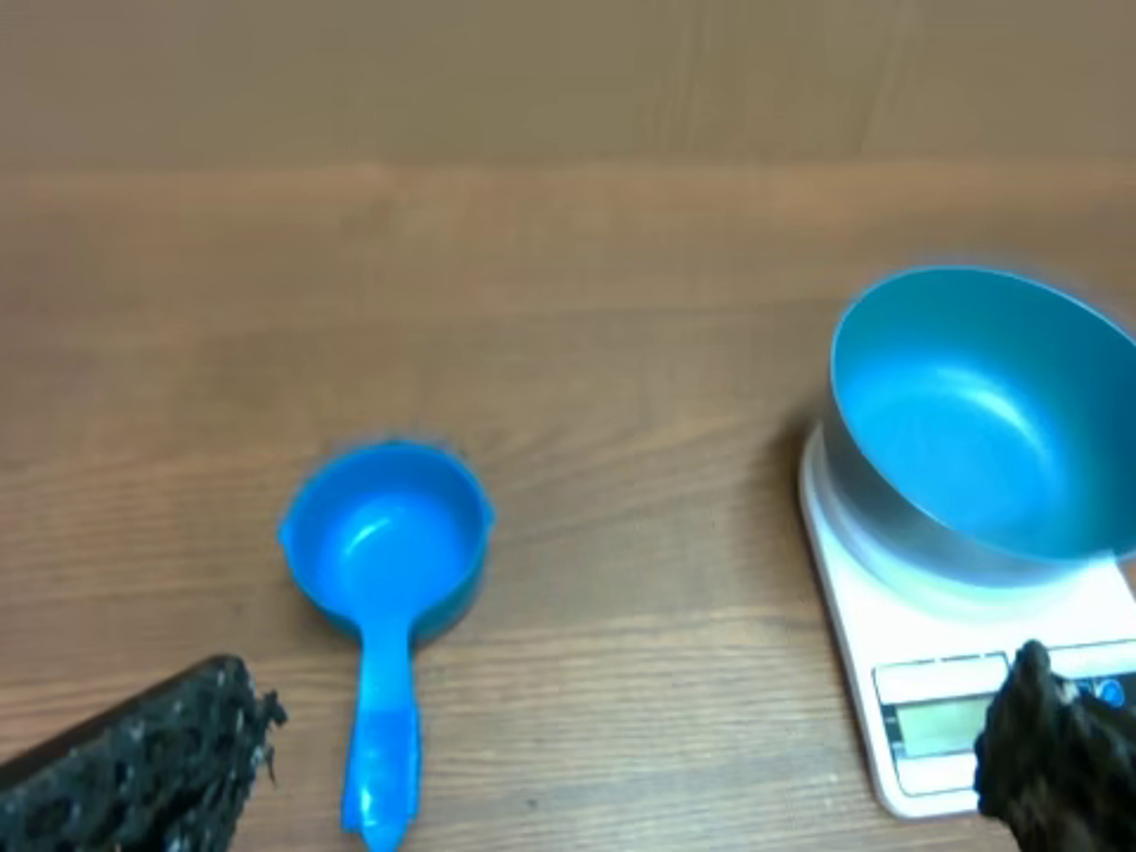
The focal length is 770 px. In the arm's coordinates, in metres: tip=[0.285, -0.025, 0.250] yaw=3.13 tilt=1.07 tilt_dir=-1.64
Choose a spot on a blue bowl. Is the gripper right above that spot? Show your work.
Blue bowl: pixel (1016, 427)
Spot straight below the gripper: below the image
Offset right in the image ≈ 0.230 m
Offset up in the image ≈ 0.209 m
Image right, in the arm's axes = (cos(yaw), sin(yaw)) = (cos(3.13), sin(3.13)) = (-1.000, 0.012)
Image up, in the arm's axes = (-sin(yaw), cos(yaw)) = (-0.012, -1.000)
Move = offset right × image right + offset up × image up = 0.230 × (-1.000, 0.012) + 0.209 × (-0.012, -1.000) = (-0.233, -0.206) m
Goal = tip + move = (0.285, -0.025) + (-0.233, -0.206) = (0.052, -0.231) m
Length of the move = √((-0.233)² + (-0.206)²) = 0.311 m
Lined up (within 0.02 m)? 0.311 ≥ 0.02, so no
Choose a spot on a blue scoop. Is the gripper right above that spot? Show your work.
Blue scoop: pixel (389, 517)
Spot straight below the gripper: below the image
Offset right in the image ≈ -0.095 m
Offset up in the image ≈ 0.153 m
Image right, in the arm's axes = (cos(yaw), sin(yaw)) = (cos(3.13), sin(3.13)) = (-1.000, 0.012)
Image up, in the arm's axes = (-sin(yaw), cos(yaw)) = (-0.012, -1.000)
Move = offset right × image right + offset up × image up = -0.095 × (-1.000, 0.012) + 0.153 × (-0.012, -1.000) = (0.093, -0.154) m
Goal = tip + move = (0.285, -0.025) + (0.093, -0.154) = (0.378, -0.179) m
Length of the move = √(0.093² + (-0.154)²) = 0.180 m
Lined up (within 0.02 m)? 0.180 ≥ 0.02, so no
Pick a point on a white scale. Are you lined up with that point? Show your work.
White scale: pixel (931, 630)
Spot straight below the gripper: below the image
Offset right in the image ≈ 0.166 m
Offset up in the image ≈ 0.100 m
Image right, in the arm's axes = (cos(yaw), sin(yaw)) = (cos(3.13), sin(3.13)) = (-1.000, 0.012)
Image up, in the arm's axes = (-sin(yaw), cos(yaw)) = (-0.012, -1.000)
Move = offset right × image right + offset up × image up = 0.166 × (-1.000, 0.012) + 0.100 × (-0.012, -1.000) = (-0.167, -0.098) m
Goal = tip + move = (0.285, -0.025) + (-0.167, -0.098) = (0.118, -0.123) m
Length of the move = √((-0.167)² + (-0.098)²) = 0.194 m
Lined up (within 0.02 m)? 0.194 ≥ 0.02, so no
